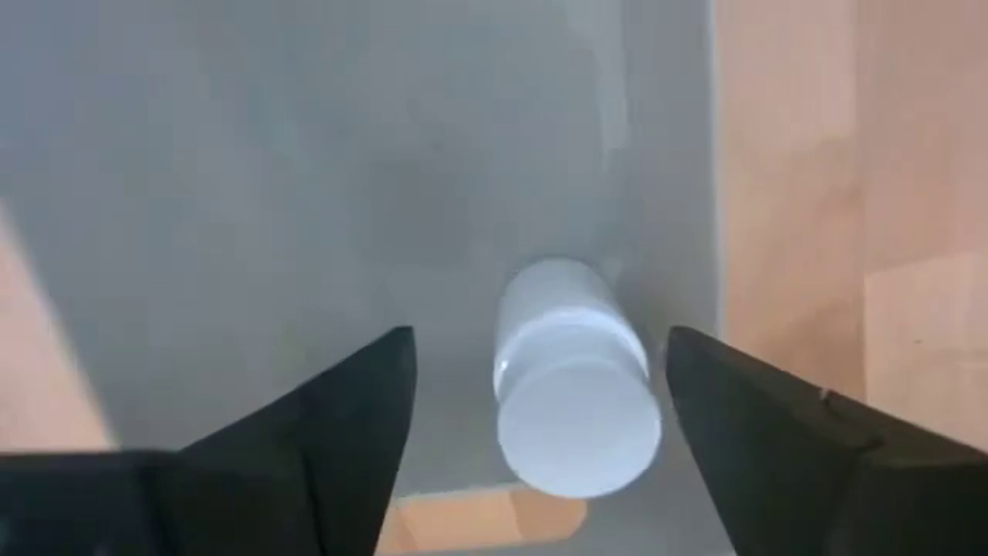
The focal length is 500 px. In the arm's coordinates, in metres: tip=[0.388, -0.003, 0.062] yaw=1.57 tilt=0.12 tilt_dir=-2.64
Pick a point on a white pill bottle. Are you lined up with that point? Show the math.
White pill bottle: pixel (575, 383)
Where the gripper would land: (541, 342)
Offset right in the image ≈ 0.007 m
Offset up in the image ≈ -0.006 m
Image right, in the arm's axes = (cos(yaw), sin(yaw)) = (cos(1.57), sin(1.57)) = (0.001, 1.000)
Image up, in the arm's axes = (-sin(yaw), cos(yaw)) = (-1.000, 0.001)
Move = offset right * image right + offset up * image up = 0.007 * (0.001, 1.000) + (-0.006) * (-1.000, 0.001) = (0.006, 0.007) m
Target = tip + move = (0.388, -0.003) + (0.006, 0.007) = (0.394, 0.004) m
Distance to move = sqrt(0.006^2 + 0.007^2) = 0.009 m
Lined up (within 0.02 m)? 0.009 < 0.02, so yes
